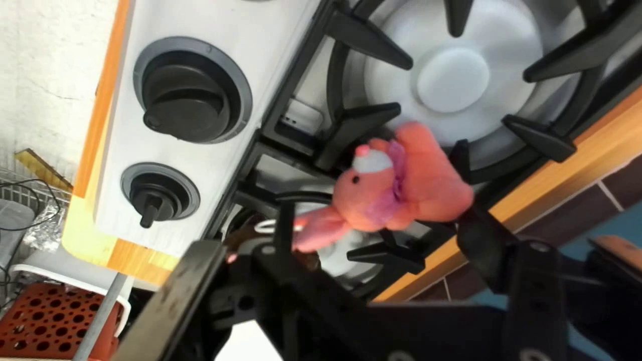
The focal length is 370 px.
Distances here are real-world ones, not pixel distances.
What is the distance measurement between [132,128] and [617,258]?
8.67 inches

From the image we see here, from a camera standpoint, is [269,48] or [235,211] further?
[235,211]

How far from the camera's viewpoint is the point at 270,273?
0.325 feet

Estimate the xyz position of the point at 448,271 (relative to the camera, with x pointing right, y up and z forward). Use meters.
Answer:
(0.102, -0.072, 0.292)

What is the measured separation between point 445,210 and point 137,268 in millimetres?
282

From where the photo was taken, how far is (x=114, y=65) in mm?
193

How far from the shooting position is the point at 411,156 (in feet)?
0.513

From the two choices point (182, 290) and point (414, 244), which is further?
point (414, 244)

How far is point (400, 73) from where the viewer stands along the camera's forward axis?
163 millimetres

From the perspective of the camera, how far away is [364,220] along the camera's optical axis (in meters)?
0.154

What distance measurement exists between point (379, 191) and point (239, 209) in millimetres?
109

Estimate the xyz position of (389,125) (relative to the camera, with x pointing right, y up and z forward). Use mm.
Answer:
(34, 27, 181)

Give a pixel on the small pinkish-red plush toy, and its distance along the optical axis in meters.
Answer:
[402, 185], 0.154 meters

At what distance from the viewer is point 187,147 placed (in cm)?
21.0

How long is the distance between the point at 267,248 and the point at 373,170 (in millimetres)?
62

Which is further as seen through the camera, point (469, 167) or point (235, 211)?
point (235, 211)

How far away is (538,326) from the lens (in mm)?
75

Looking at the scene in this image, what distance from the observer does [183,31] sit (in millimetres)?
164
